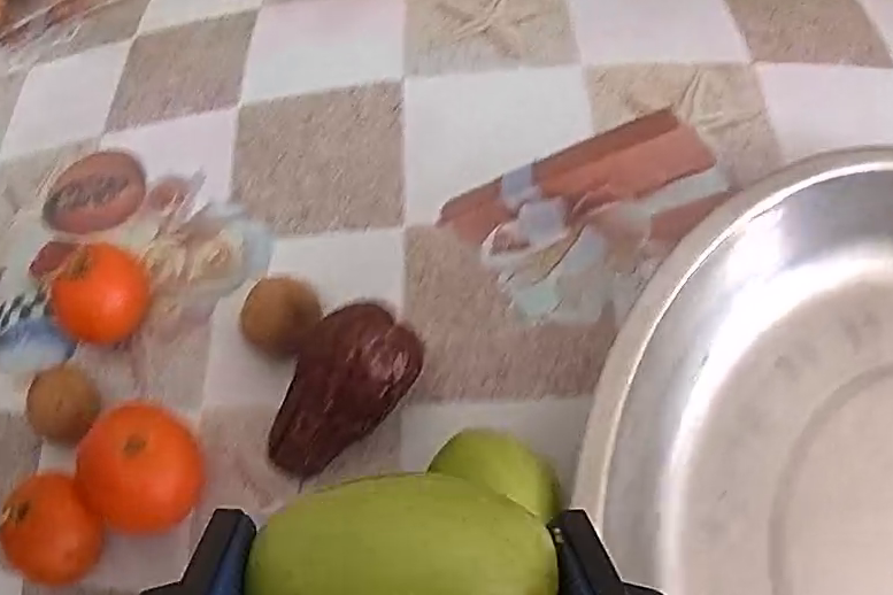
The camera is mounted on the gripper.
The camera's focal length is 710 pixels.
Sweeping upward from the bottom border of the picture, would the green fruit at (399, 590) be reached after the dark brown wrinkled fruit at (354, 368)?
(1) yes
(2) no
(2) no
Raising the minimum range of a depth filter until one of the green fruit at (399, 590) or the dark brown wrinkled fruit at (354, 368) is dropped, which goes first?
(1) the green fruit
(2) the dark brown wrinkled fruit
(1) the green fruit
